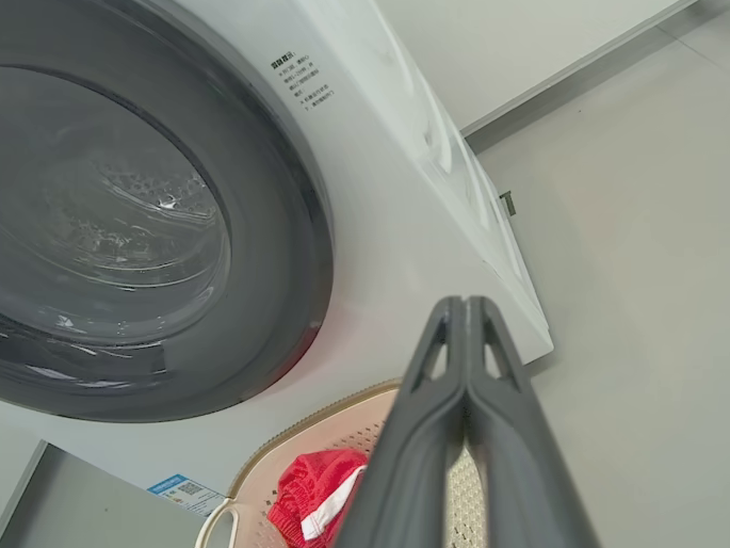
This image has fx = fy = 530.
the depth at the surface at <224, 307> (cm)? Number only.

54.1

Camera-to-surface at <280, 119> range (cm)? Number only.

42.1

whether the surface at <109, 495> is farther from the viewer than the surface at <606, 194>
Return a boolean.

true

How far does the surface at <497, 130> lie from the point of view of this shot (cm)? Number only.

114.1

The surface at <151, 166> is how far from the camera (cm)? Number only.

51.0

